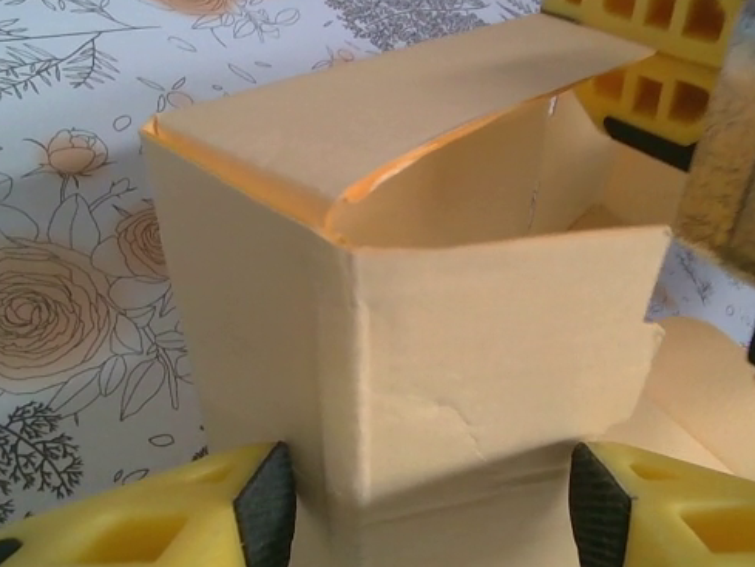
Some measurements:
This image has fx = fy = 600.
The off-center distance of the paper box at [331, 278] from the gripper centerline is 0.5 in left.
